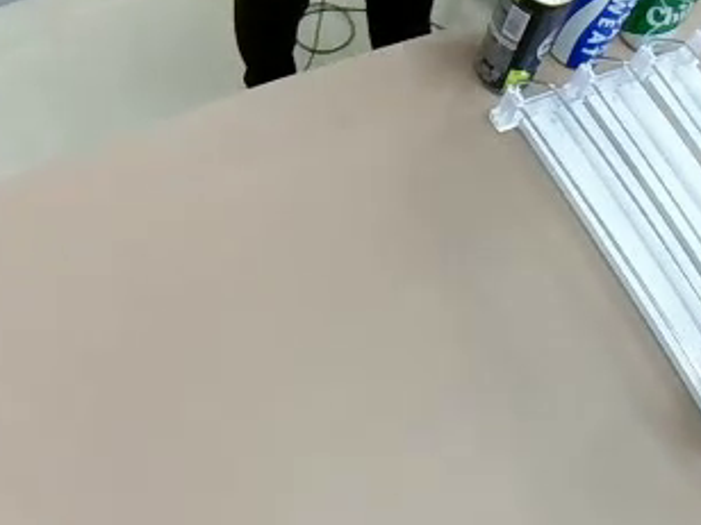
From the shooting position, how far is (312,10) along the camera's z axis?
1.848 m

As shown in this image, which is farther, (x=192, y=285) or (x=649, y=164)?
(x=649, y=164)

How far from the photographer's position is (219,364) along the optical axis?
542 mm

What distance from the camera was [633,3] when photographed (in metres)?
0.635

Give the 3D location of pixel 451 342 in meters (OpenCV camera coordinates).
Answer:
(0.071, 0.056, 0.574)

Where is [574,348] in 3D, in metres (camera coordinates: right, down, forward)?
(0.164, 0.062, 0.587)

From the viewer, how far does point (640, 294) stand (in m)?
0.607

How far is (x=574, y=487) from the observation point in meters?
0.542

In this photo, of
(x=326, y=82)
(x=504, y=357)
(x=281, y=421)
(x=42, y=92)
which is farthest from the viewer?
(x=42, y=92)

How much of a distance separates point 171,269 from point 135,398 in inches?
3.76

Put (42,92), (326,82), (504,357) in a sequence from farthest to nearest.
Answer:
(42,92) → (326,82) → (504,357)

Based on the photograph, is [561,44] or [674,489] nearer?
[674,489]

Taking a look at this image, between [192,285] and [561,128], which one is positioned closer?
[192,285]

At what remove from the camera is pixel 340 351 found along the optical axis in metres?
0.558

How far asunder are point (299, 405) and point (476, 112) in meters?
0.286

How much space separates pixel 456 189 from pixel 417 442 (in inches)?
7.89

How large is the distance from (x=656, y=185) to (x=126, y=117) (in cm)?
122.6

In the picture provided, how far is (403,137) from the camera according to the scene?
64.1 cm

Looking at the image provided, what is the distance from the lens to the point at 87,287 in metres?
0.551

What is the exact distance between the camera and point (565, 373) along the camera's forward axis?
57.8cm

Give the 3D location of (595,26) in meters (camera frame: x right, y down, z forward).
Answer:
(0.202, -0.203, 0.657)

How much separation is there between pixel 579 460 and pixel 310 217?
0.259 metres

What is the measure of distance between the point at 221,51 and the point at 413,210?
1.246 meters
